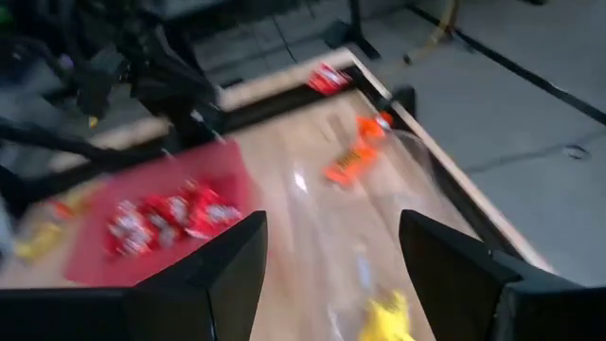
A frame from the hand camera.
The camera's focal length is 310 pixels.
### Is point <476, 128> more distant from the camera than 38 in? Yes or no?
yes

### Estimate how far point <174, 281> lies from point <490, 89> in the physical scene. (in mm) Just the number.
2181

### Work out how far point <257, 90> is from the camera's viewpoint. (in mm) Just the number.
748

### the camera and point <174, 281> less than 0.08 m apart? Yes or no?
yes

